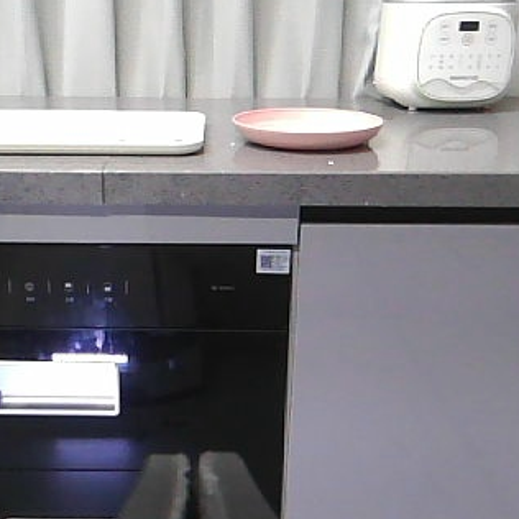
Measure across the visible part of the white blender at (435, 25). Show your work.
Real size ≈ 20.7 cm
Edges: (380, 25), (514, 25)
Apparent size = 514 − 380 = 134 px
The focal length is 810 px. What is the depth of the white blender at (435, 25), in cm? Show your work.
Distance = focal length × real size ÷ apparent size = 810 × 20.7 ÷ 134 = 125.1 cm
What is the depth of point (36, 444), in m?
1.060
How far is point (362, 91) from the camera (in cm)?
148.3
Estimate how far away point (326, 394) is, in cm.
101.7
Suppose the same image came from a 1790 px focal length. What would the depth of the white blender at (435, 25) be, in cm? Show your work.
Distance = focal length × real size ÷ apparent size = 1790 × 20.7 ÷ 134 = 276.5 cm
